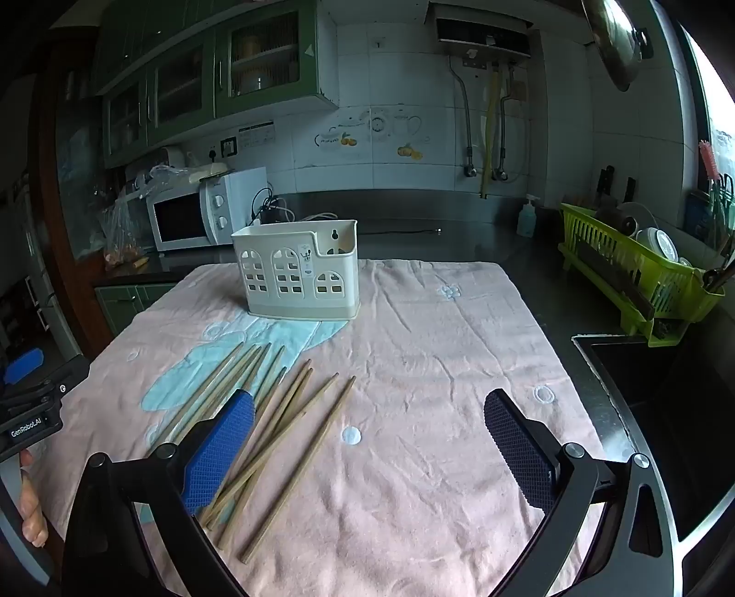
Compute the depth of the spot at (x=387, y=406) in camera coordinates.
29.3 centimeters.
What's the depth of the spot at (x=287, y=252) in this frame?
39.1 centimeters.
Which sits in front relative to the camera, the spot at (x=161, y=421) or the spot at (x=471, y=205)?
The spot at (x=161, y=421).
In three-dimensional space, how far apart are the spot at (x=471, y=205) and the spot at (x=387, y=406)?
101.3 centimeters.
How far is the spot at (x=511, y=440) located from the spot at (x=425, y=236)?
85.8 centimeters.
